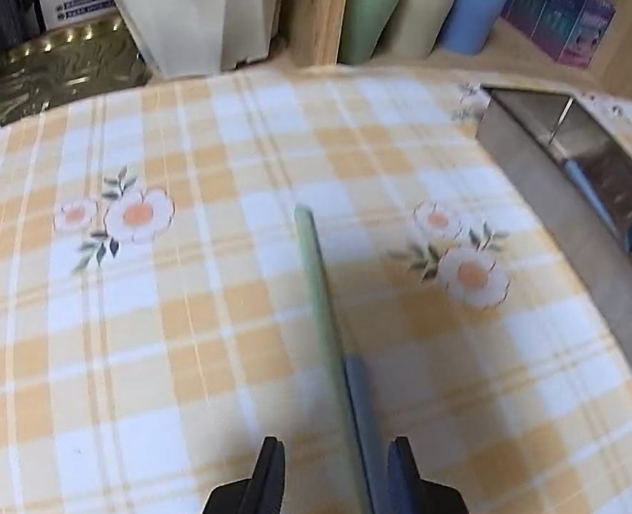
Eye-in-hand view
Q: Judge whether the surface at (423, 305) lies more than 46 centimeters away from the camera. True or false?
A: false
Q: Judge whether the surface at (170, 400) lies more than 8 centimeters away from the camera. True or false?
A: true
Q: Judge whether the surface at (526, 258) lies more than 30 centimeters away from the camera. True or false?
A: false
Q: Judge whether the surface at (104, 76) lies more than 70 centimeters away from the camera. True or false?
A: false
